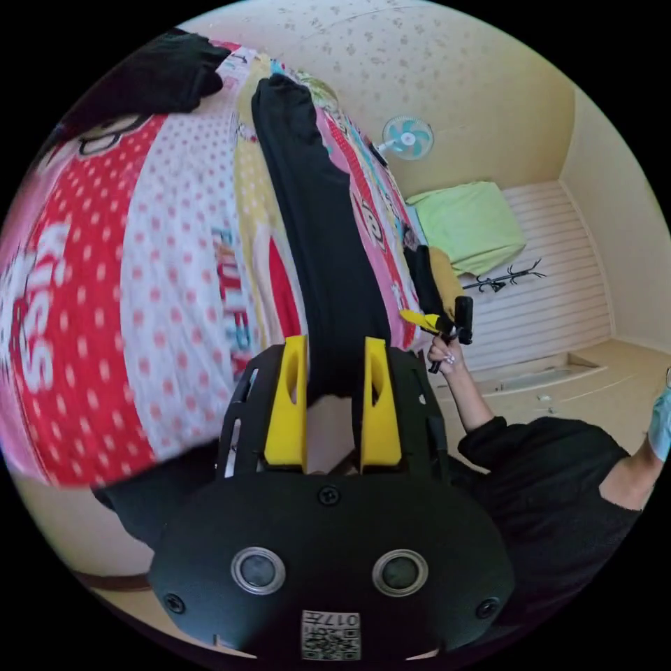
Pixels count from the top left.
The depth of pixel x=281, y=205 is 22 cm.
The distance from the camera to pixel x=279, y=337 is 18 cm.
The camera sees pixel x=500, y=224 at a depth of 131 cm.
The estimated depth of pixel x=433, y=230 from the camera is 161 cm.
The distance of pixel x=433, y=230 from pixel x=281, y=205 is about 194 cm.
